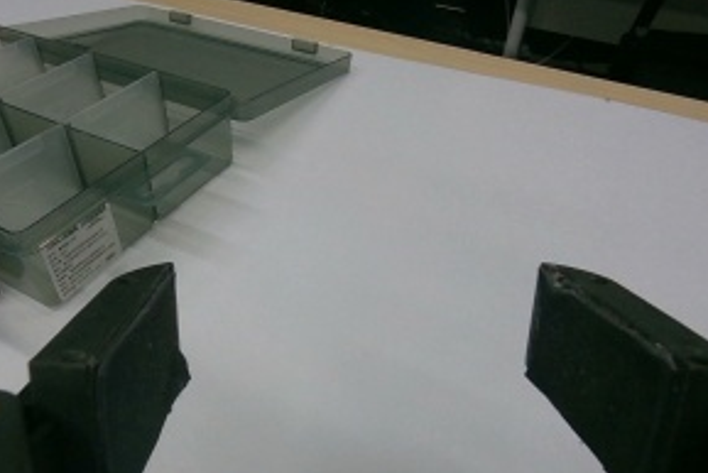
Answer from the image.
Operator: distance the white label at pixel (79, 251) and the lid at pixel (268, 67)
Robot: ~0.221 m
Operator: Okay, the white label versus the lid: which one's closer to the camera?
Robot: the white label
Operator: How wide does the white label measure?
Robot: ~0.033 m
